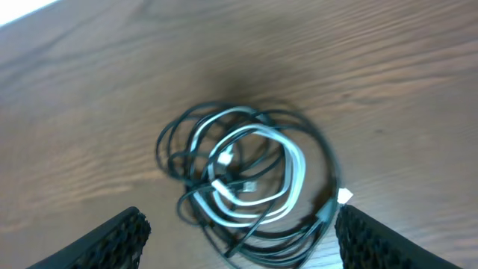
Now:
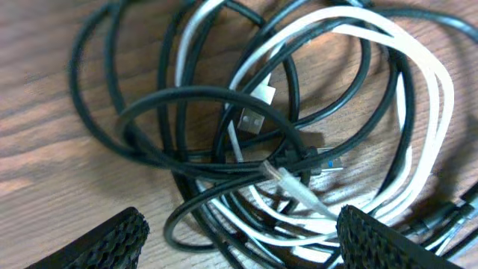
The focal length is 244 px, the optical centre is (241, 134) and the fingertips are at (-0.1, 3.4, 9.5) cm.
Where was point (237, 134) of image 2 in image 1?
[215, 173]
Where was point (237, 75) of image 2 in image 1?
[215, 148]
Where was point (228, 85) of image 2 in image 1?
[211, 151]
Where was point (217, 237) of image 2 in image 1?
[198, 218]
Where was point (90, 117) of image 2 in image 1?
[160, 161]
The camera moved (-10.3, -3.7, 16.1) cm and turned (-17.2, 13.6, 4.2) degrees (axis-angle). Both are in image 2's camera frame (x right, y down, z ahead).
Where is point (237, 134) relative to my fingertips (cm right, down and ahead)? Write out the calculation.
Match in image 1: (215, 173)
Lens distortion: small
Without the rotation = (215, 173) rotated by (17.2, -13.6, -4.2) degrees = (154, 103)
Disparity in x = 154 - 237 = -83 px
Pixels from centre = 154 - 241 = -87 px
Depth = (focal length * move right - pixels from centre * move ahead) / disparity = (244 * (-10.3) - (-87) * 16.1) / (-83) = (-2513.2 - (-1400.7)) / (-83) = -1112.5 / (-83) = 13.4 cm
Right of the camera = (x - centre x) * depth / focal length = (237 - 241) * 13.4 / 244 = -0.2 cm
Down from the camera = (y - centre y) * depth / focal length = (134 - 134) * 13.4 / 244 = 0.0 cm
Offset = (right, down, depth) - fingertips = (-0.2, 0.0, 13.4) - (-0.1, 3.4, 9.5) = (-0.1, -3.4, 3.9) cm
Between the fingers? no
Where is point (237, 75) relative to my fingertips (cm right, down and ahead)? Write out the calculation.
Match in image 1: (215, 148)
Lens distortion: small
Without the rotation = (215, 148) rotated by (17.2, -13.6, -4.2) degrees = (150, 76)
Disparity in x = 150 - 237 = -87 px
Pixels from centre = 150 - 241 = -91 px
Depth = (focal length * move right - pixels from centre * move ahead) / disparity = (244 * (-10.3) - (-91) * 16.1) / (-87) = (-2513.2 - (-1465.1)) / (-87) = -1048.1 / (-87) = 12.0 cm
Right of the camera = (x - centre x) * depth / focal length = (237 - 241) * 12.0 / 244 = -0.2 cm
Down from the camera = (y - centre y) * depth / focal length = (75 - 134) * 12.0 / 244 = -2.9 cm
Offset = (right, down, depth) - fingertips = (-0.2, -2.9, 12.0) - (-0.1, 3.4, 9.5) = (-0.1, -6.3, 2.5) cm
Between the fingers? no
